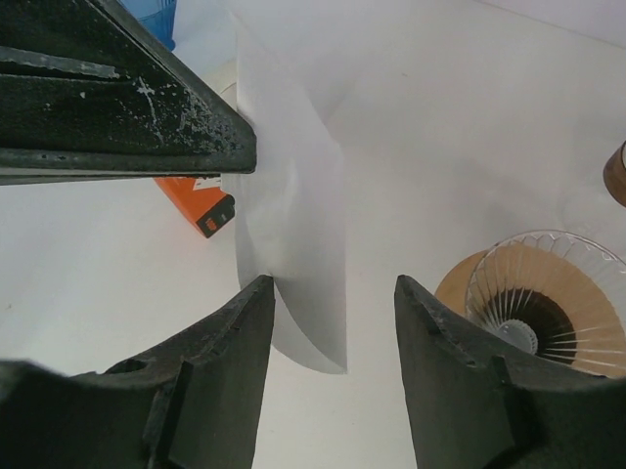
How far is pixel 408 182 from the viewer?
467 mm

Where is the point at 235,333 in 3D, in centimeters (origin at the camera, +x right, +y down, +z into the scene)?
(-1.7, 2.2, 9.2)

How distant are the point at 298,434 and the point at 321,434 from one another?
0.065ft

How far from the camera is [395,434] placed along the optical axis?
1.184 ft

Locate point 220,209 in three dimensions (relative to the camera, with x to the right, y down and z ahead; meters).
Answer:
(-0.094, -0.026, 0.442)

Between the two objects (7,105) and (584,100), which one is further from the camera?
(584,100)

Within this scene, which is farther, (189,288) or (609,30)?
(609,30)

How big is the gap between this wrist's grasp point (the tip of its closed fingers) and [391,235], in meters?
0.303

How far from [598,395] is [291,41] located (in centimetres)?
61.5

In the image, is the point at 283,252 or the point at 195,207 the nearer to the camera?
the point at 283,252

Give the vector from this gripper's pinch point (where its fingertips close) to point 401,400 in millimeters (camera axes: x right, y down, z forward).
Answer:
(72, 131, 223)

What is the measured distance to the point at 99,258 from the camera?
46.6 cm

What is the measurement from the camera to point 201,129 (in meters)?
0.112

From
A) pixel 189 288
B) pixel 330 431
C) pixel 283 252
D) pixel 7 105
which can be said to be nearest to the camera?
pixel 7 105

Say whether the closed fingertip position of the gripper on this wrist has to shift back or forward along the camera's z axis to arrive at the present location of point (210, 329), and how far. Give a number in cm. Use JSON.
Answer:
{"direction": "back", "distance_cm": 5.4}

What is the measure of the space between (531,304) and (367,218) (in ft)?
0.719

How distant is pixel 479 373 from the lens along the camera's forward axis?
0.216 ft

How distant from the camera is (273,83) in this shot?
0.122m

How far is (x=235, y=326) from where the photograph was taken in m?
0.096

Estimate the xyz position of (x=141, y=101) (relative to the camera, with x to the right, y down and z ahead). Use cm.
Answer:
(-4.2, -3.3, 10.6)

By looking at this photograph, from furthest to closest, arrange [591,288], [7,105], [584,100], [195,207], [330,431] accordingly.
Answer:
1. [584,100]
2. [195,207]
3. [330,431]
4. [591,288]
5. [7,105]

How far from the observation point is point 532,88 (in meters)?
0.508

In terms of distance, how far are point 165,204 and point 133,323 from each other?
0.136 metres

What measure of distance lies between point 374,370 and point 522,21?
50.9 cm

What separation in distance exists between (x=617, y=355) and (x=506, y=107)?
0.349m

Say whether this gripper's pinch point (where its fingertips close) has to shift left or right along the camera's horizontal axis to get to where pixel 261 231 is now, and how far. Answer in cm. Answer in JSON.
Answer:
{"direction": "left", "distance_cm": 2.5}

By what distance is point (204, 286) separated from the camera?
43.9cm
